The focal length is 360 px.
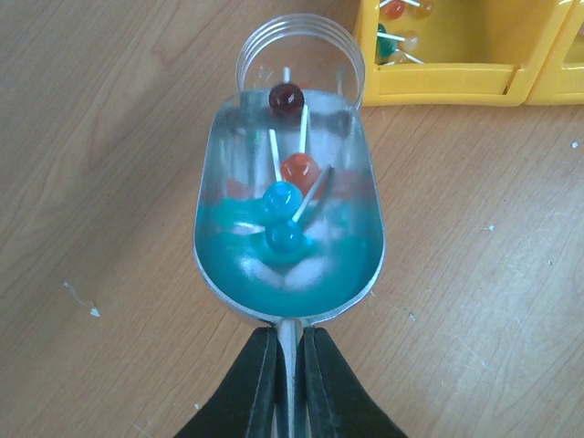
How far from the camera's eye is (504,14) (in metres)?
0.258

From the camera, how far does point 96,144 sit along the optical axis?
0.962 ft

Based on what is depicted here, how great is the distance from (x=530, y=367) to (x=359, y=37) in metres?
0.265

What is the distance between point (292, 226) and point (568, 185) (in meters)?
0.265

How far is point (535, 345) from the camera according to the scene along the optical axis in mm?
261

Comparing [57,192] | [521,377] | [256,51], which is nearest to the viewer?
[256,51]

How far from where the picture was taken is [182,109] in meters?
0.293

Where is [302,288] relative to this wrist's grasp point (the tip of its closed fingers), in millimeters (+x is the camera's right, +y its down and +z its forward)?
(4, -13, 16)

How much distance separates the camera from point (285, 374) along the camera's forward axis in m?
0.082

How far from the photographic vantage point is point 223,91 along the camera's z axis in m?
0.293

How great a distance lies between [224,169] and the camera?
0.402ft

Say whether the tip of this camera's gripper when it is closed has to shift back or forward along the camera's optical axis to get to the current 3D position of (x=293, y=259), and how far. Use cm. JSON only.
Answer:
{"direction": "forward", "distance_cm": 2.1}

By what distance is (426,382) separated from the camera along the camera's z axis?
26.2 cm

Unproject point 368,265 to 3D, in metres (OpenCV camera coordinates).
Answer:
(0.024, 0.013, 0.106)

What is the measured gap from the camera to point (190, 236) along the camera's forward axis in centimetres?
28.2

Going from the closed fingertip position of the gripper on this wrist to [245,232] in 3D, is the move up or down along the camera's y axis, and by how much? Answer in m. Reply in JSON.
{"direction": "up", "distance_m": 0.031}

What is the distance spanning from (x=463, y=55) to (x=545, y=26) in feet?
0.238

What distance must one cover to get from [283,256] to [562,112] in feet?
0.941

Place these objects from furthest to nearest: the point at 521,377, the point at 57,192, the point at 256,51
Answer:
the point at 57,192 → the point at 521,377 → the point at 256,51

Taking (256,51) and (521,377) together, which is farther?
(521,377)

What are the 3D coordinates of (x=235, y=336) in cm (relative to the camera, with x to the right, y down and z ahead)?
(-4.0, 8.8, 27.2)

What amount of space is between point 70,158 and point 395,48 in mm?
280

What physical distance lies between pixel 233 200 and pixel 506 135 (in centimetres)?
25.5

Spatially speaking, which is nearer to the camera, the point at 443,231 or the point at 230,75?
the point at 443,231

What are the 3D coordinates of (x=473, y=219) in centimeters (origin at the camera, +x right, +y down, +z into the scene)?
(14.2, -0.1, 27.3)

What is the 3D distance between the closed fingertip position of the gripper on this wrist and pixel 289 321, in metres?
0.013
